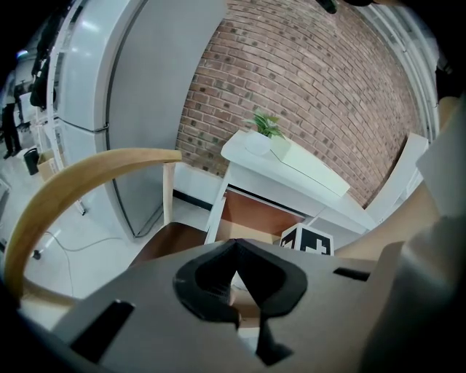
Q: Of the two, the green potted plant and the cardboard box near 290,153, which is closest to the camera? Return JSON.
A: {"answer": "green potted plant"}
